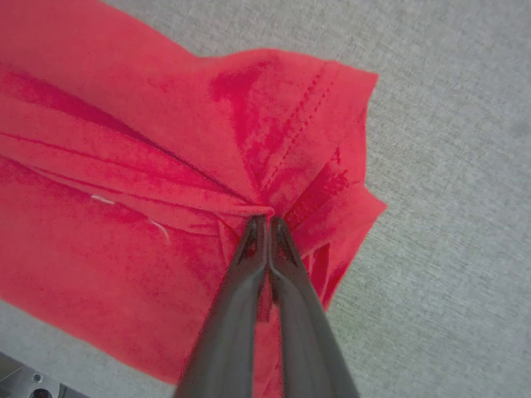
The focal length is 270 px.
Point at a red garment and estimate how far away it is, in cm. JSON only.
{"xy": [102, 148], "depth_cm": 10.0}
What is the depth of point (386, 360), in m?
0.112
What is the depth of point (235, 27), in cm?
10.6
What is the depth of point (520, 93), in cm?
11.3
